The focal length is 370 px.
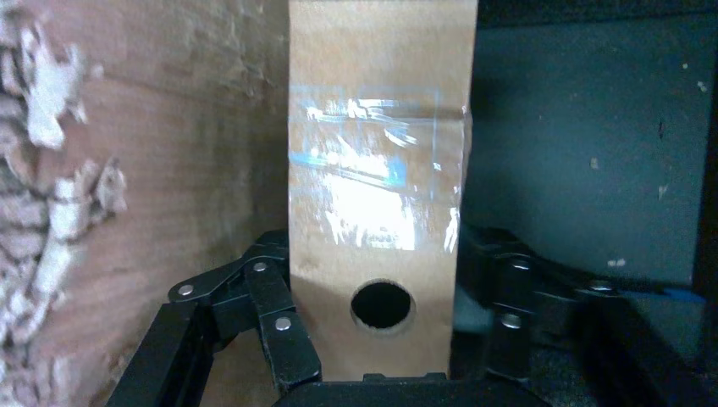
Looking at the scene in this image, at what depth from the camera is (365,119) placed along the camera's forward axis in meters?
0.116

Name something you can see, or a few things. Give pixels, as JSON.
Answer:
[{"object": "cardboard box", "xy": [377, 170]}]

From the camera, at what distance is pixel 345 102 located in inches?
4.58
